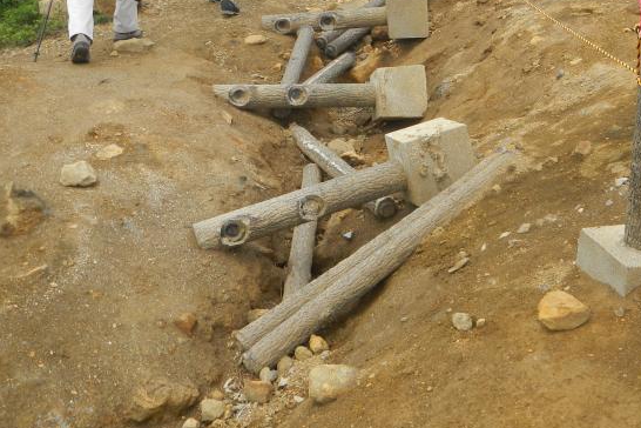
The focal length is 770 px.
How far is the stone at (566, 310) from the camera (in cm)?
323.4
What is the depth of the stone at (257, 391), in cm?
406.6
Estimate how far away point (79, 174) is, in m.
5.047
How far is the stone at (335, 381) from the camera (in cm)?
357.6
